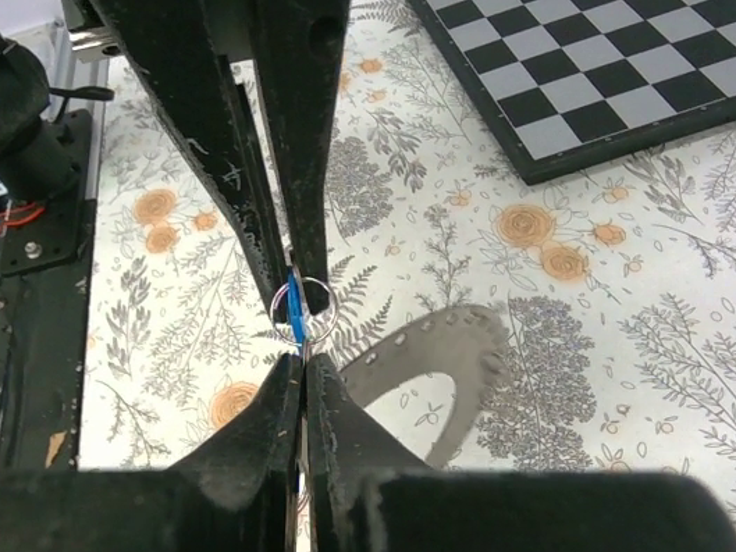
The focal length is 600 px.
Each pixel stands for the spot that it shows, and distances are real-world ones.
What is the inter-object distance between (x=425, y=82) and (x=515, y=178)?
0.140 meters

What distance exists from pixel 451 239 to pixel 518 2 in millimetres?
260

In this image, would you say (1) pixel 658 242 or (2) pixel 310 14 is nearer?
(2) pixel 310 14

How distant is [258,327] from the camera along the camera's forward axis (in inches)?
16.66

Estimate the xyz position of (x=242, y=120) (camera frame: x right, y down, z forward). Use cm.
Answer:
(-2.8, -3.4, 13.2)

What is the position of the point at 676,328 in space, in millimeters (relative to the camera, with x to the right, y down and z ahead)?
(186, 32, 384)

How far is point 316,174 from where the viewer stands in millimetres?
144

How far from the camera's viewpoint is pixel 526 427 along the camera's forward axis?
0.360 metres

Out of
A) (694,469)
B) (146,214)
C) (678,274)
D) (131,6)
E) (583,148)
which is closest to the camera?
(131,6)

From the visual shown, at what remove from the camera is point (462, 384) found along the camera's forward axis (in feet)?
1.246

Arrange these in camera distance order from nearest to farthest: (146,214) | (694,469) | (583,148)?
(694,469)
(583,148)
(146,214)

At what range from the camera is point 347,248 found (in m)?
0.453

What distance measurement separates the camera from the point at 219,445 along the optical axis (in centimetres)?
8.7

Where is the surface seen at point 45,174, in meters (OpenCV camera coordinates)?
(-0.283, -0.089, 0.503)

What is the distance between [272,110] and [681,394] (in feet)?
1.051

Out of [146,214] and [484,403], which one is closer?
[484,403]

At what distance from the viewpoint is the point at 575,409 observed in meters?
0.362

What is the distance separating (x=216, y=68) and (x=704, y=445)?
0.336m

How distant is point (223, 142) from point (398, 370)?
279mm

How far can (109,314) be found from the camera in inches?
17.59

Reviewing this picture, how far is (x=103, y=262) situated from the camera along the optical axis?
479 mm

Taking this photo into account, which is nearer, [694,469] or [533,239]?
[694,469]

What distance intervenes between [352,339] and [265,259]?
0.848ft
